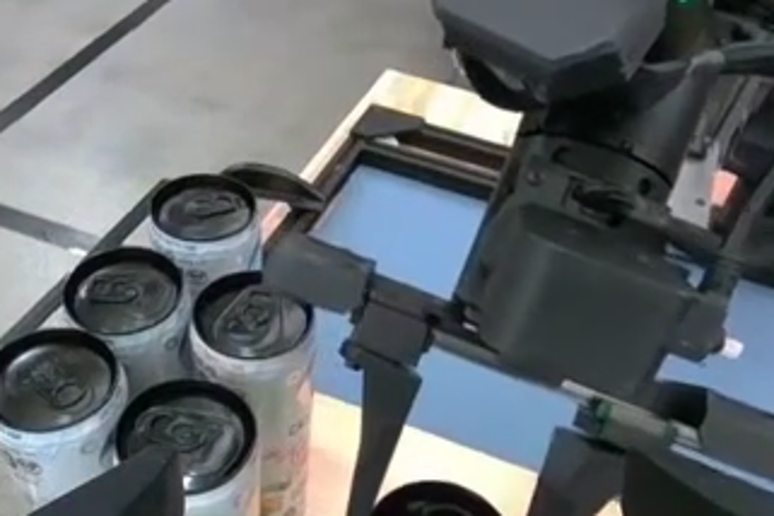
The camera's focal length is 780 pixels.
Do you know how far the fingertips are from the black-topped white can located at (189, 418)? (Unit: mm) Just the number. 219
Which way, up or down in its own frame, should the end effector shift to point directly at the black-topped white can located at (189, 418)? down
